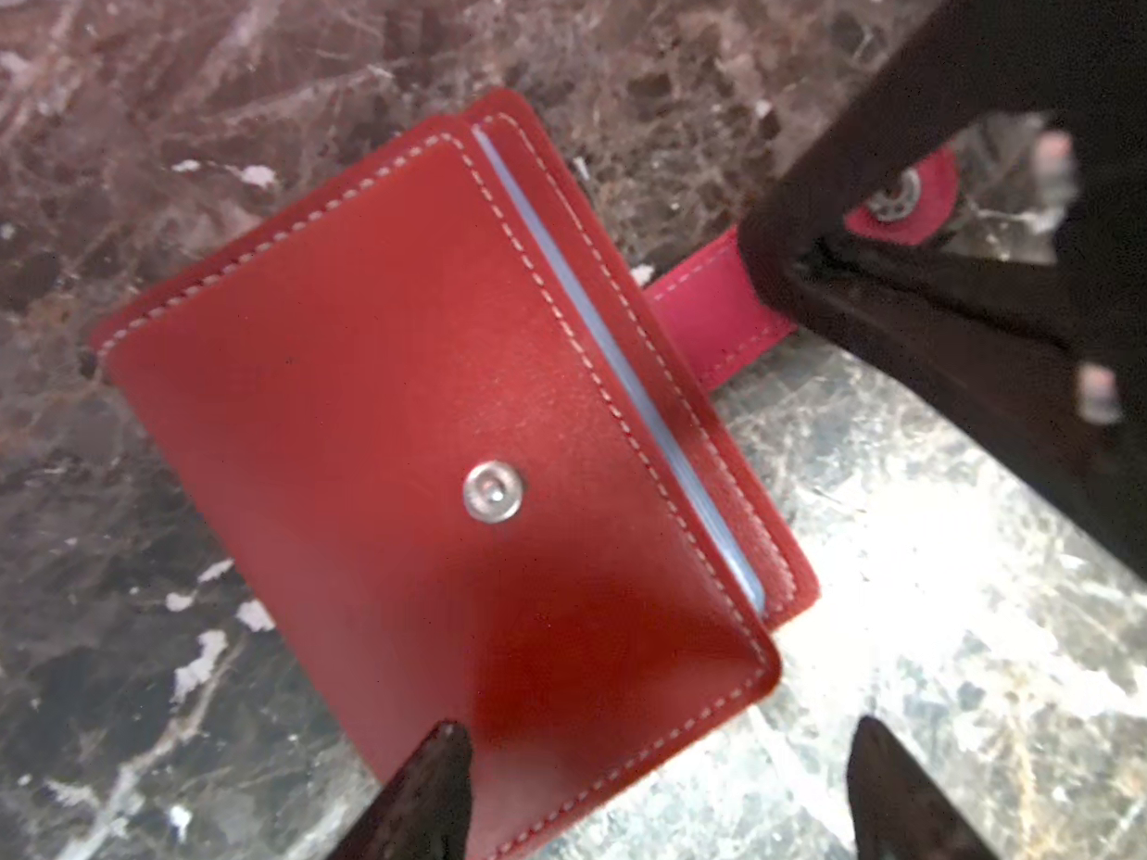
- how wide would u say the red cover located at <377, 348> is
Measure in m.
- roughly 0.077 m
